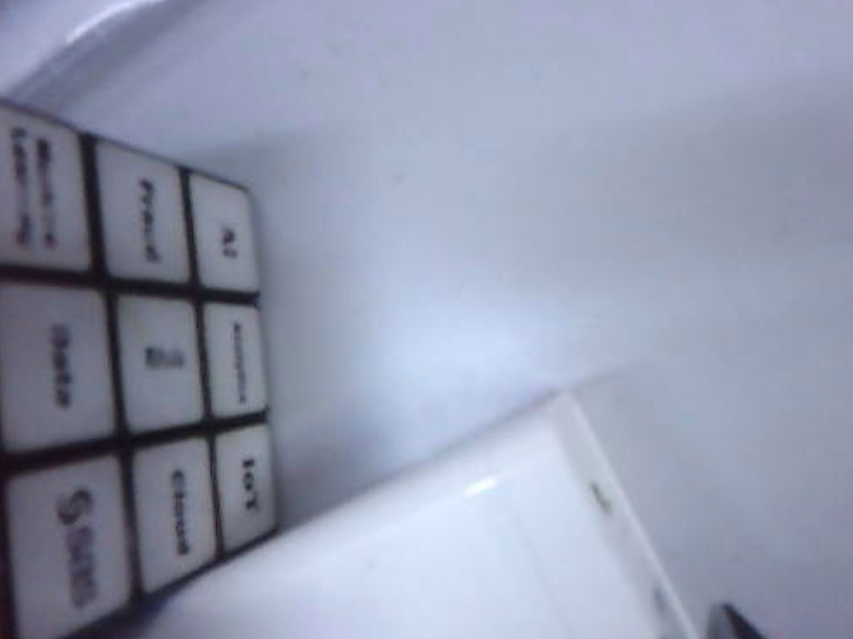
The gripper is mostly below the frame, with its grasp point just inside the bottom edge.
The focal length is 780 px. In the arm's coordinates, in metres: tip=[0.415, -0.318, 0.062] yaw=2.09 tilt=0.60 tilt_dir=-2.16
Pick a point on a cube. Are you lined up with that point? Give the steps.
Cube: at (99, 368)
Spot straight below the gripper: (398, 616)
Error right in the picture ≈ -0.033 m
Error up in the picture ≈ 0.029 m
Picture right, in the arm's axes = (cos(yaw), sin(yaw)) = (cos(2.09), sin(2.09)) = (-0.496, 0.868)
Picture up, in the arm's axes = (-sin(yaw), cos(yaw)) = (-0.868, -0.496)
Move = error right × picture right + error up × picture up = -0.033 × (-0.496, 0.868) + 0.029 × (-0.868, -0.496) = (-0.009, -0.043) m
New position = tip + move = (0.415, -0.318) + (-0.009, -0.043) = (0.406, -0.361) m
Distance to move = √((-0.009)² + (-0.043)²) = 0.044 m
Lined up (within 0.02 m)? 0.044 ≥ 0.02, so no
